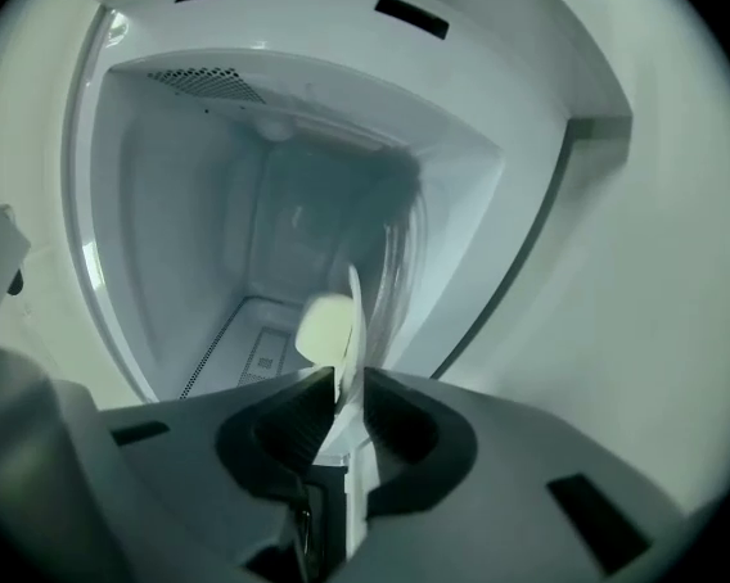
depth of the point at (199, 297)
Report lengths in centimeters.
19.3 centimeters
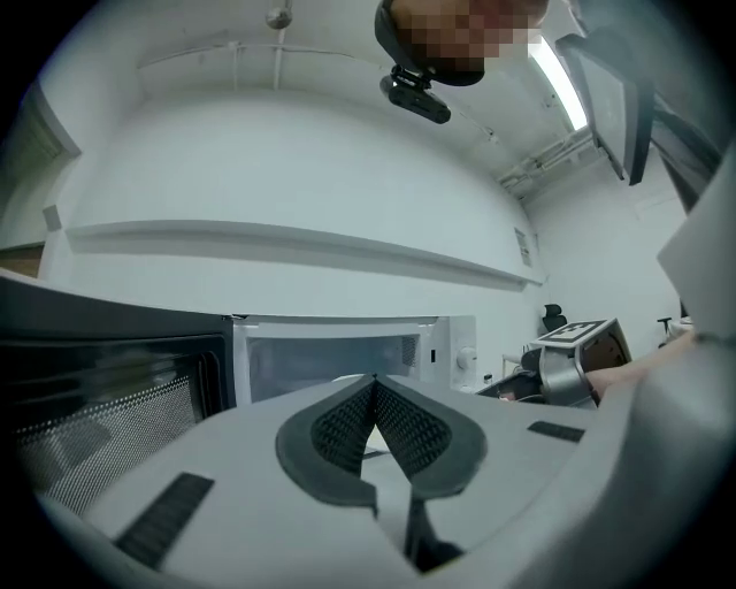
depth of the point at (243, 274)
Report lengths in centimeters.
81.3 centimeters
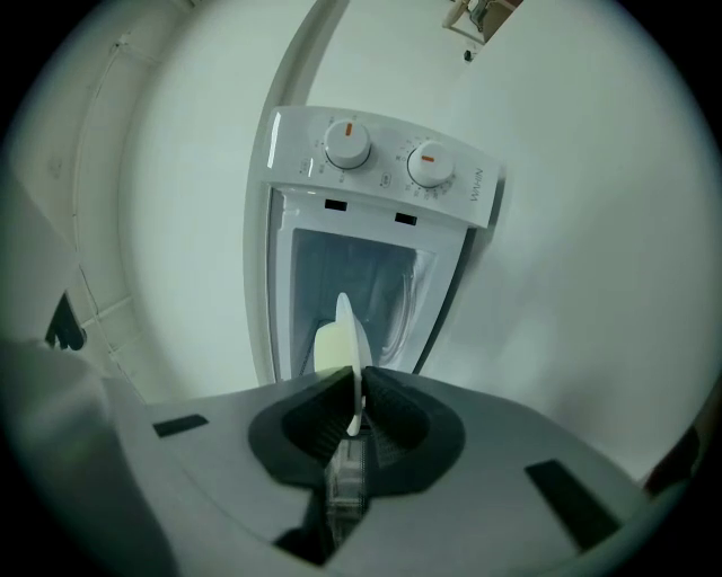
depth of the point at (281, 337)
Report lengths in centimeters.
22.7 centimeters
